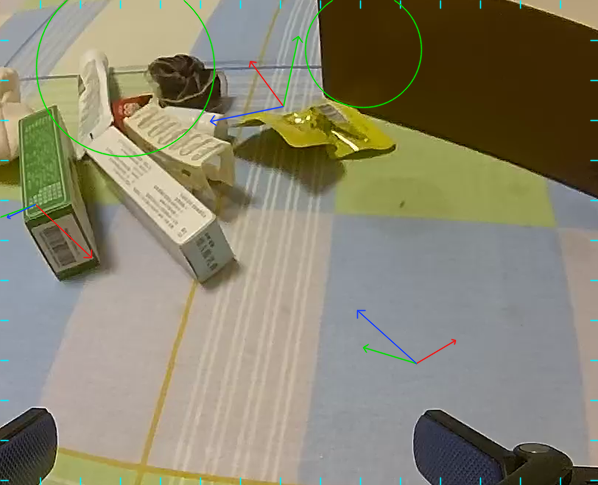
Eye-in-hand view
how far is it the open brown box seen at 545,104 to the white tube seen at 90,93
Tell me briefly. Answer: approx 35.7 cm
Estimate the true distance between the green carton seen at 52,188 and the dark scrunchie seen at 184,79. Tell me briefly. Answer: roughly 15.2 cm
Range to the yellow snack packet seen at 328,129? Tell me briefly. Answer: Its depth is about 37.8 cm.
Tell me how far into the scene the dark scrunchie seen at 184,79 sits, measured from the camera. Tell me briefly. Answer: I'd estimate 40.4 cm.
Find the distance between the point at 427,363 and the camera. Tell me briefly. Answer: That's 27.9 cm.
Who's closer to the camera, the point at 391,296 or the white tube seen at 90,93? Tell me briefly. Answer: That's the point at 391,296.
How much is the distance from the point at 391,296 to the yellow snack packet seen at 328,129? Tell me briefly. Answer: That's roughly 13.2 cm.
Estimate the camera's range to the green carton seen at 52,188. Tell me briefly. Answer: Depth: 29.9 cm.
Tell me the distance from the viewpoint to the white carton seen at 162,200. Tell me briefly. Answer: That's 30.9 cm.
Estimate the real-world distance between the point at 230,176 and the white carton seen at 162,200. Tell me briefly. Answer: ~5.0 cm
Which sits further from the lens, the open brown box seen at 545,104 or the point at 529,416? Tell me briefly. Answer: The open brown box seen at 545,104 is the farther one.
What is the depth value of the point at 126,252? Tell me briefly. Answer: The depth is 33.8 cm.
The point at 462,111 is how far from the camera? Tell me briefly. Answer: Roughly 36.7 cm.
